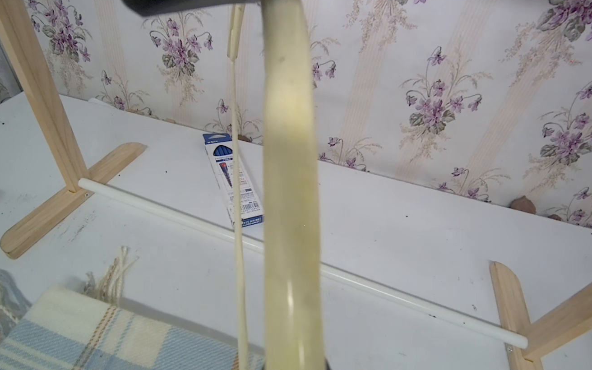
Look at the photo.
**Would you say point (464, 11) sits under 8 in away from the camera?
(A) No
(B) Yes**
A

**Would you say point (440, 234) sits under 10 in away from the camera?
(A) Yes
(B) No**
B

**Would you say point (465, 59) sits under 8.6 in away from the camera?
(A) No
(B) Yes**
A

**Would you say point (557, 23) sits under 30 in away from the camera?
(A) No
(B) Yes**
B

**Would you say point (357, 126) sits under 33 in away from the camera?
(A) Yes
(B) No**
A

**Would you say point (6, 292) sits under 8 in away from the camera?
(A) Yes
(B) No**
B

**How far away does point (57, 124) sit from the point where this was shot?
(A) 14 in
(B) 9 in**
A

